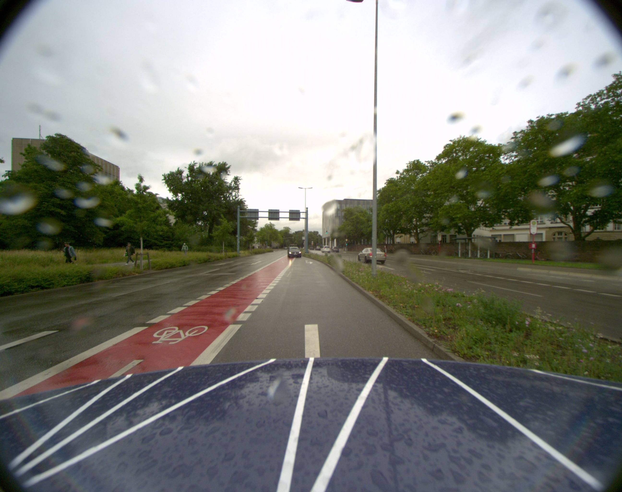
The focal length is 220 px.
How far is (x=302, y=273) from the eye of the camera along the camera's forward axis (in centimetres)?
1352

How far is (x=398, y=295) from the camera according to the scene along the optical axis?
19.5 feet

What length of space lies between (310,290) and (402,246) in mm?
43456

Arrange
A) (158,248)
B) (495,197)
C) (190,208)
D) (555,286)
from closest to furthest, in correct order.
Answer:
(555,286)
(495,197)
(158,248)
(190,208)

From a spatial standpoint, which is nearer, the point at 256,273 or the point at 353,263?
the point at 256,273

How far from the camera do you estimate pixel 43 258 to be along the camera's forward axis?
47.2 ft

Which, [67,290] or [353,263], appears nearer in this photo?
[67,290]

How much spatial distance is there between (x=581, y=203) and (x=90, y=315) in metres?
32.4

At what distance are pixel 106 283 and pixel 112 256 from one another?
11.9m

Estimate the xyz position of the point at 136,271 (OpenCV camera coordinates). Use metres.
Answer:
(-10.26, 1.35, 12.74)

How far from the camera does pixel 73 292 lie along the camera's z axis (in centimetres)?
877

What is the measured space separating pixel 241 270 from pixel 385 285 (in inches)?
431

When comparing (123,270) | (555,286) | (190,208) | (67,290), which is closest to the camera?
(67,290)

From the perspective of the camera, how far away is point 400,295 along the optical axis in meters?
6.24

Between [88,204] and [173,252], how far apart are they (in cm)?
992

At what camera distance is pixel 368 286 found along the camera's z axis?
7.95 meters

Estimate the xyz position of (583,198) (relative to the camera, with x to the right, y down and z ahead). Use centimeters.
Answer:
(2404, -438, 1932)

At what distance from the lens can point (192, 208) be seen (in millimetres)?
39747

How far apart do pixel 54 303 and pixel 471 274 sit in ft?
66.8

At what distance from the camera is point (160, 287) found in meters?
9.67

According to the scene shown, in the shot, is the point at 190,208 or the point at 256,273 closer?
the point at 256,273

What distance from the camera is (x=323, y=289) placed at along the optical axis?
27.9 ft

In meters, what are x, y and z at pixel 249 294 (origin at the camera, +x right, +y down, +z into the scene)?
(-2.26, 1.66, 7.86)
